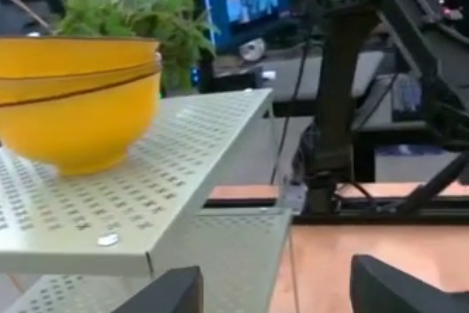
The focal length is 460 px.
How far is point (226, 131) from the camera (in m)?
0.355
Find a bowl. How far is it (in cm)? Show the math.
Position in the image: (75, 131)
Edge pixels: (2, 143), (152, 118)
Span in the image = sqrt((152 - 2)**2 + (143 - 118)**2) = 152 px
Real span ~ 8.9 cm
Distance from the camera = focal length * real span / span in the image = 460 * 8.9 / 152 = 26.9 cm
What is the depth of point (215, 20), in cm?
112.1
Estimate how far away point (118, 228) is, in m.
0.213
